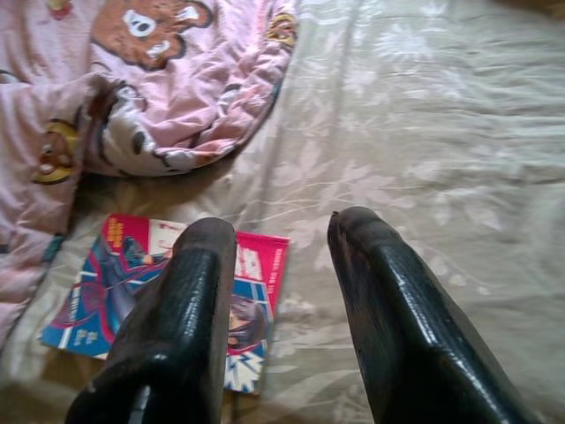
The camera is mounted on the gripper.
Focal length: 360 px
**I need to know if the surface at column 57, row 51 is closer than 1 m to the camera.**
Yes.

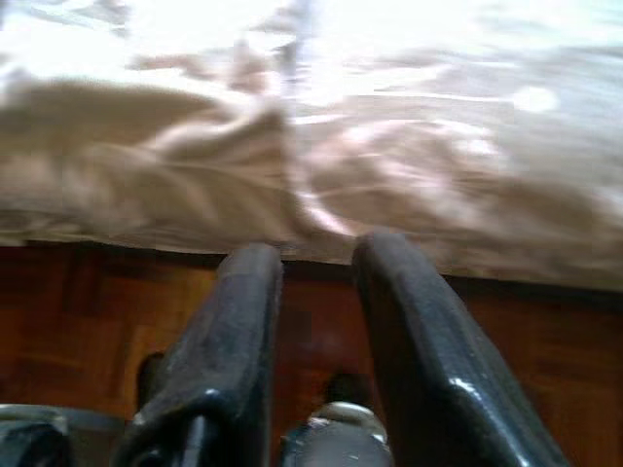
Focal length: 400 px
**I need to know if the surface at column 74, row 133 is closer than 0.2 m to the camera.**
No.

